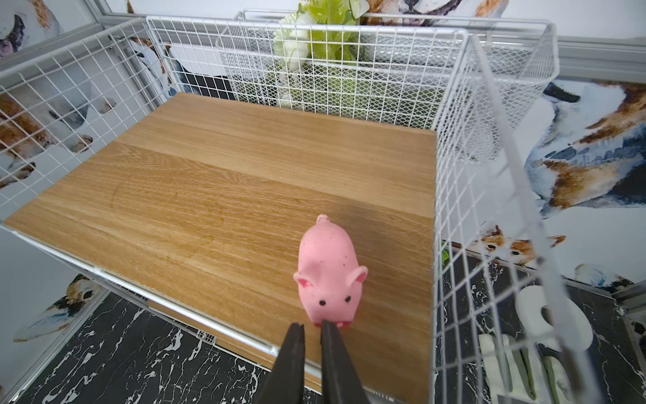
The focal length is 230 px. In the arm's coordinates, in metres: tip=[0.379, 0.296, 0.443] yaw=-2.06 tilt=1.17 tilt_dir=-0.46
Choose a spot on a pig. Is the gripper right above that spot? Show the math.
Pig: at (328, 272)
Where the gripper would land: (315, 333)
Gap right in the image ≈ 0.007 m
Gap up in the image ≈ 0.017 m
Image right, in the arm's axes = (cos(yaw), sin(yaw)) = (cos(-2.06), sin(-2.06)) = (-0.470, -0.883)
Image up, in the arm's axes = (-sin(yaw), cos(yaw)) = (0.883, -0.470)
Move = gap right * image right + gap up * image up = 0.007 * (-0.470, -0.883) + 0.017 * (0.883, -0.470) = (0.012, -0.014) m
New position = tip + move = (0.379, 0.296) + (0.012, -0.014) = (0.391, 0.282) m
Distance to move = sqrt(0.012^2 + (-0.014)^2) = 0.018 m
Lined up (within 0.02 m)? 0.018 < 0.02, so yes
